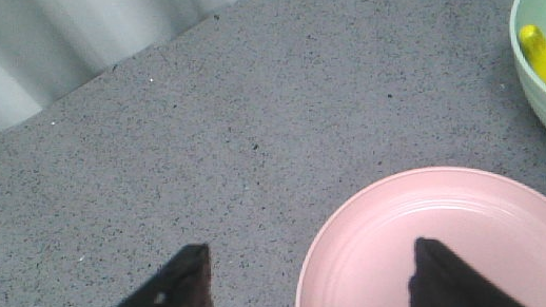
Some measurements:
Operator: Would the gripper be moving toward the plate at column 520, row 240 if it shifted to the right? (yes/no)
Robot: Yes
Operator: Would the fingertips stop short of the plate at column 520, row 240 with the gripper advancing 9 cm? (yes/no)
Robot: Yes
